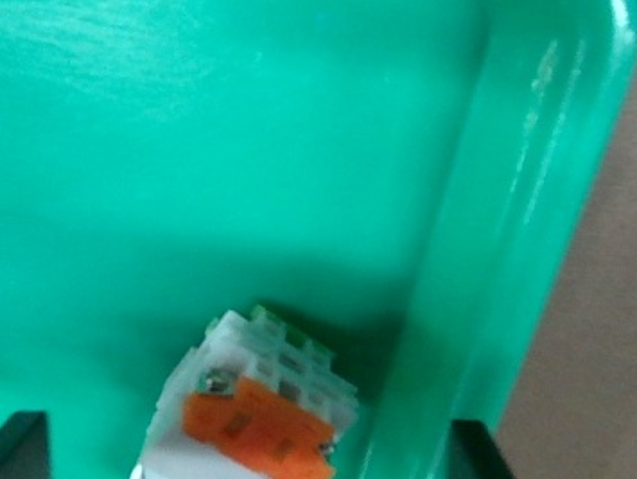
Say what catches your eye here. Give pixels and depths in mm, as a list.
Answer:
- orange block (244, 433): 151 mm

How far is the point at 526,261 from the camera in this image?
134mm

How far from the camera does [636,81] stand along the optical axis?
14.4 centimetres

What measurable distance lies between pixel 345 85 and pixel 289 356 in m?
0.063

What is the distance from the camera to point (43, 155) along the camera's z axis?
15.7 centimetres

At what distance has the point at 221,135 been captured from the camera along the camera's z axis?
0.503 feet

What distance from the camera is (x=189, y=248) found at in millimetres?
166

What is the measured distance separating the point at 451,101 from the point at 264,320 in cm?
6.6

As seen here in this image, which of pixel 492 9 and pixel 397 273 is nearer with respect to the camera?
pixel 492 9

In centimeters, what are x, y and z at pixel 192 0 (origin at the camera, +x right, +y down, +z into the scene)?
(-2.6, -5.0, 14.1)

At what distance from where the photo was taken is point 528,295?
137 millimetres

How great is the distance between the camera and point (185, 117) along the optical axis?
152mm

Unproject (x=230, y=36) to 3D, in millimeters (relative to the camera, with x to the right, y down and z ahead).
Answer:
(-19, -43, 143)

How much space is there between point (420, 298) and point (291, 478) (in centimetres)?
4.9

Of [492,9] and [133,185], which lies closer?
[492,9]

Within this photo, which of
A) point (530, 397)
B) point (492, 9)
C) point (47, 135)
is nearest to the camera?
point (492, 9)

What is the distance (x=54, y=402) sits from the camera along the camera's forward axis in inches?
7.43

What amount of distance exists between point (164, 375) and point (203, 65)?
0.272ft
